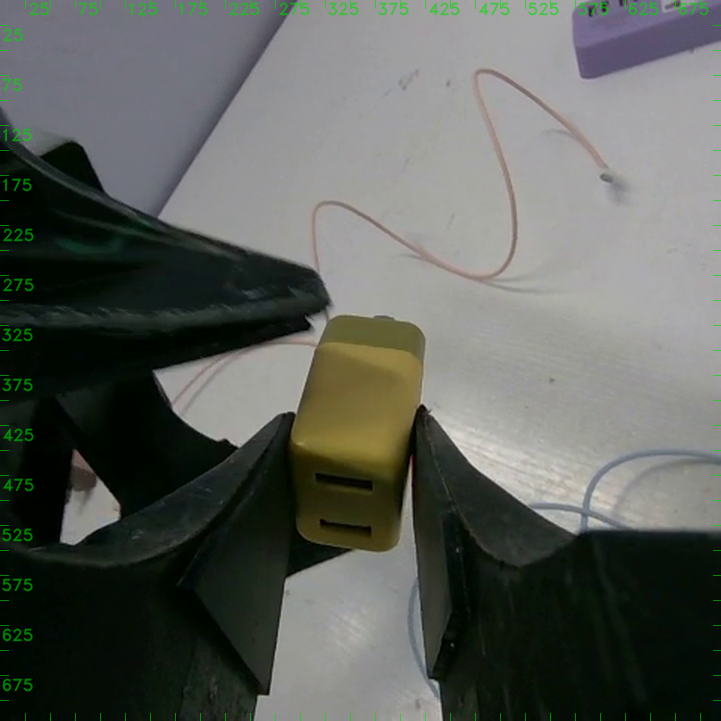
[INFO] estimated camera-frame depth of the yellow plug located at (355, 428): 126 mm
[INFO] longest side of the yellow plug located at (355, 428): 56 mm
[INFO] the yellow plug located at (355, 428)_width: 26 mm
